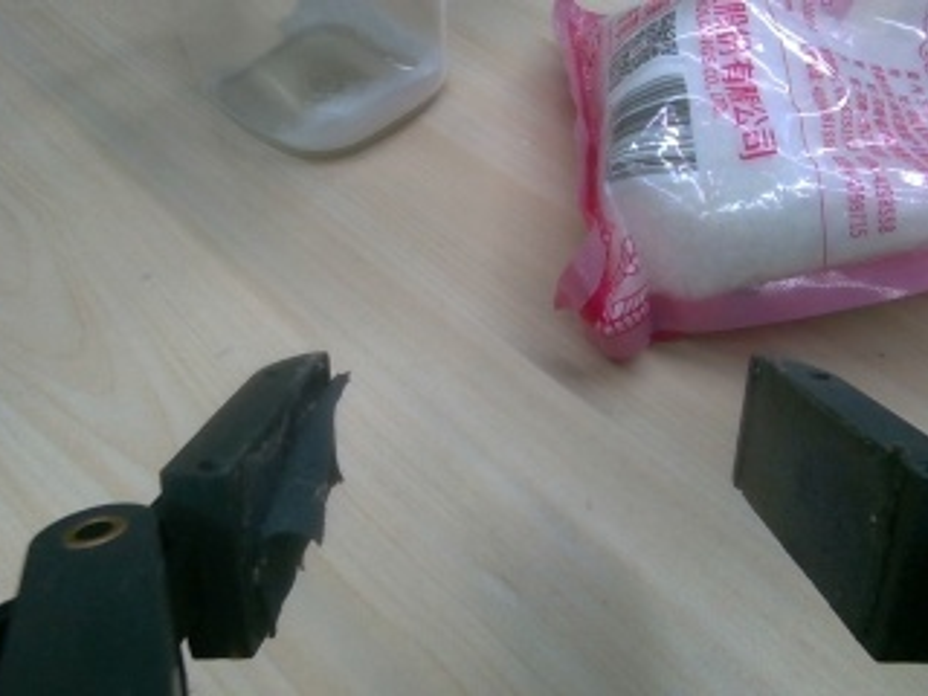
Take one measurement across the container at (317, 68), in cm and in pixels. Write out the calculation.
Actual span ≈ 9.0 cm
Opposite edges: (195, 76), (442, 76)
Span in the image = 442 - 195 = 247 px
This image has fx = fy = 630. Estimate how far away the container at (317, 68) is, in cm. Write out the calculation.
Depth = focal length × actual span / span in the image = 630 × 9.0 / 247 = 23.0 cm
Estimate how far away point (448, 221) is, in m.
0.191
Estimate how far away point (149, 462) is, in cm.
14.7
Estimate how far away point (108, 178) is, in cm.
19.8
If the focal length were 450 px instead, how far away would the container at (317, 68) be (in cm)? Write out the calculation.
Depth = focal length × actual span / span in the image = 450 × 9.0 / 247 = 16.4 cm
